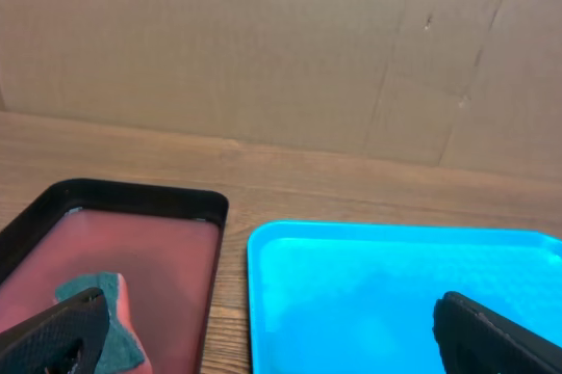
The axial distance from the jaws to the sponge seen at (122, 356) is 7.5 centimetres.
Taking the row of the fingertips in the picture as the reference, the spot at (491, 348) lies below it.
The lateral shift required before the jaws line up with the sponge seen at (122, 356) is 9.7 centimetres to the left.
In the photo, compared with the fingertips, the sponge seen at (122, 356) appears lower.
